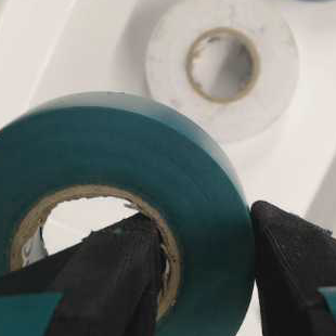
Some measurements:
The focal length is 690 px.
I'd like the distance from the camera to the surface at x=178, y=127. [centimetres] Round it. It's about 14 centimetres away.
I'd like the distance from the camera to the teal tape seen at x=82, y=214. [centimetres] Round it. It's about 38 centimetres away.
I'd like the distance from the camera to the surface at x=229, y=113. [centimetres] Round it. It's about 35 centimetres away.
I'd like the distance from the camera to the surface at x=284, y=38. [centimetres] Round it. It's about 35 centimetres away.
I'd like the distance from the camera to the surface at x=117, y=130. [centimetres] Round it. It's about 14 centimetres away.
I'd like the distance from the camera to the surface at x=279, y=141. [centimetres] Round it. It's about 37 centimetres away.
